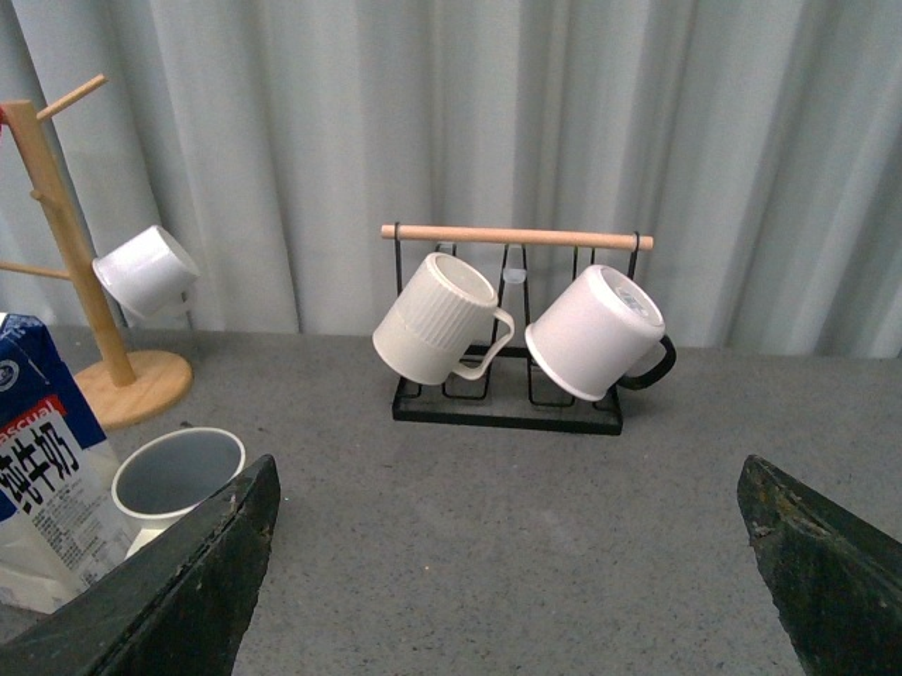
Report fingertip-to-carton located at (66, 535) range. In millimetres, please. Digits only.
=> 333
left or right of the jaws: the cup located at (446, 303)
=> left
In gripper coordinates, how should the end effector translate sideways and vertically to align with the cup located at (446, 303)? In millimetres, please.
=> 14 left, 135 down
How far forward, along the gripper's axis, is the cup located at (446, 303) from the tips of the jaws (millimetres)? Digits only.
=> 347
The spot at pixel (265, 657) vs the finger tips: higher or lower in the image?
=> lower
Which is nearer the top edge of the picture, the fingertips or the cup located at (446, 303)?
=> the cup located at (446, 303)
